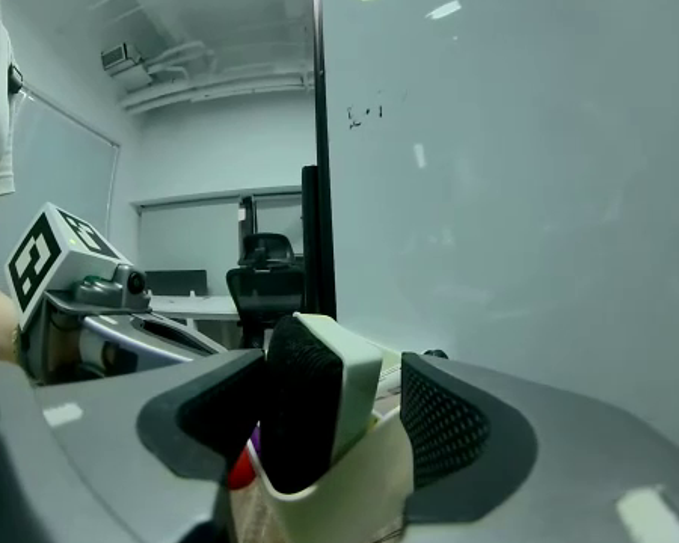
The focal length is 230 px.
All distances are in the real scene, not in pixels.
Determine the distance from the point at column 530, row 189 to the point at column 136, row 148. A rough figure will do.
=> 345cm
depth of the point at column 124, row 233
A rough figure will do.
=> 195cm
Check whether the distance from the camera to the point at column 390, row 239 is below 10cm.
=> no
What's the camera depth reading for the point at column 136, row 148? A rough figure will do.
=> 194cm
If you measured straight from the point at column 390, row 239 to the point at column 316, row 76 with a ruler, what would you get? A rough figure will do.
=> 23cm
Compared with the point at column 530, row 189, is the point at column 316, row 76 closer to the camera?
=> no
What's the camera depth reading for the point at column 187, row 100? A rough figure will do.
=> 181cm
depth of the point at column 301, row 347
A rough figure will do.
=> 9cm
